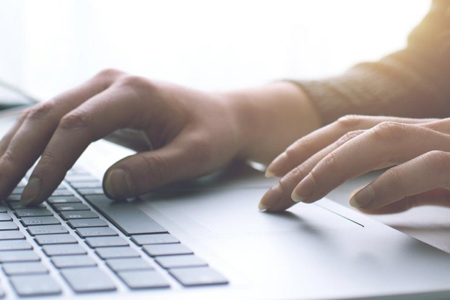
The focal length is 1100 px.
### How far away does the keyboard key at (125,216) sit from the point where this was shot?
Options: 57.9 cm | 116.2 cm
57.9 cm

### does the camera sit more than 40 cm from the spot at (266,137)
Options: No | Yes
Yes

### How long would a straight line from the spot at (444,98) to the keyboard key at (125,216) be?
Options: 136.9 cm | 247.4 cm | 41.9 cm | 75.8 cm
41.9 cm

### Work out how far the spot at (444,98) is from the camera's viewpoint.
Options: 47.1 cm | 179.0 cm | 349.2 cm | 91.8 cm
91.8 cm

### What's the camera depth reading for the spot at (437,79)?
Options: 93.0 cm | 203.1 cm | 443.7 cm | 42.6 cm
93.0 cm

### Judging from the image, how far is the spot at (266,137) from the spot at (441,73)?
Options: 20.6 cm | 10.1 cm
20.6 cm

